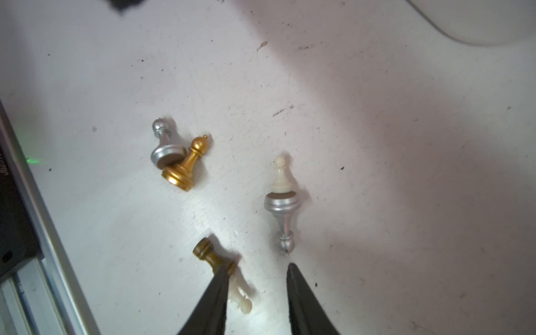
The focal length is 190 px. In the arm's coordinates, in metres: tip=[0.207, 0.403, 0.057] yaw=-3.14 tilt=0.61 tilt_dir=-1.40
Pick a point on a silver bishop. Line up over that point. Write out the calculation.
Silver bishop: at (283, 214)
Spot straight below the gripper: (267, 248)
Error right in the image ≈ 0.011 m
Error up in the image ≈ 0.025 m
Image right, in the arm's axes = (cos(yaw), sin(yaw)) = (cos(-3.14), sin(-3.14)) = (-1.000, -0.002)
Image up, in the arm's axes = (-sin(yaw), cos(yaw)) = (0.002, -1.000)
Move = error right · image right + error up · image up = 0.011 · (-1.000, -0.002) + 0.025 · (0.002, -1.000) = (-0.011, -0.025) m
Goal = tip + move = (0.207, 0.403) + (-0.011, -0.025) = (0.196, 0.378) m
Length of the move = √((-0.011)² + (-0.025)²) = 0.027 m
Lined up to begin with (within 0.02 m)? 0.027 ≥ 0.02, so no
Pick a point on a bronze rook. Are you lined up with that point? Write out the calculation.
Bronze rook: at (210, 253)
Spot straight below the gripper: (267, 248)
Error right in the image ≈ -0.040 m
Error up in the image ≈ -0.003 m
Image right, in the arm's axes = (cos(yaw), sin(yaw)) = (cos(-3.14), sin(-3.14)) = (-1.000, -0.002)
Image up, in the arm's axes = (-sin(yaw), cos(yaw)) = (0.002, -1.000)
Move = error right · image right + error up · image up = -0.040 · (-1.000, -0.002) + (-0.003) · (0.002, -1.000) = (0.040, 0.003) m
Goal = tip + move = (0.207, 0.403) + (0.040, 0.003) = (0.247, 0.406) m
Length of the move = √(0.040² + 0.003²) = 0.040 m
Lined up (within 0.02 m)? 0.040 ≥ 0.02, so no
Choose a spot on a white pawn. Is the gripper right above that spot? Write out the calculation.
White pawn: at (281, 177)
Spot straight below the gripper: (267, 248)
Error right in the image ≈ 0.010 m
Error up in the image ≈ 0.048 m
Image right, in the arm's axes = (cos(yaw), sin(yaw)) = (cos(-3.14), sin(-3.14)) = (-1.000, -0.002)
Image up, in the arm's axes = (-sin(yaw), cos(yaw)) = (0.002, -1.000)
Move = error right · image right + error up · image up = 0.010 · (-1.000, -0.002) + 0.048 · (0.002, -1.000) = (-0.010, -0.048) m
Goal = tip + move = (0.207, 0.403) + (-0.010, -0.048) = (0.197, 0.355) m
Length of the move = √((-0.010)² + (-0.048)²) = 0.049 m
Lined up (within 0.02 m)? 0.049 ≥ 0.02, so no
